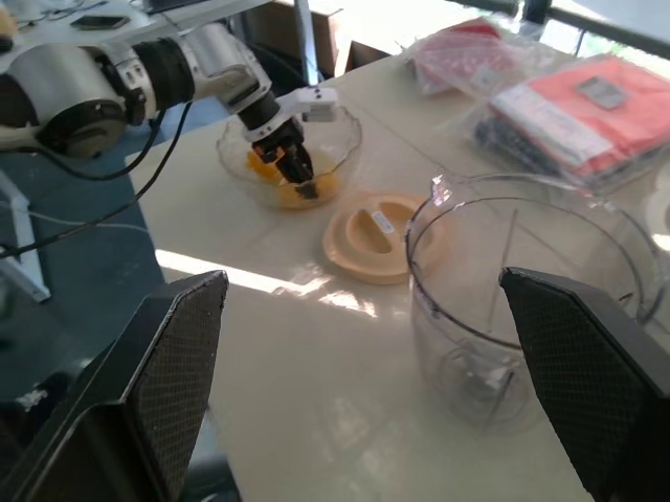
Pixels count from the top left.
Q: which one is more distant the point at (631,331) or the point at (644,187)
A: point at (644,187)
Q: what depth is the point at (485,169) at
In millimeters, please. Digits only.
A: 543
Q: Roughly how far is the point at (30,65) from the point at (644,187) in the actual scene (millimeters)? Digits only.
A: 610
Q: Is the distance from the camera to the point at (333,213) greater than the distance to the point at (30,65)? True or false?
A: true
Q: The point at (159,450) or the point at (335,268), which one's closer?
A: point at (159,450)
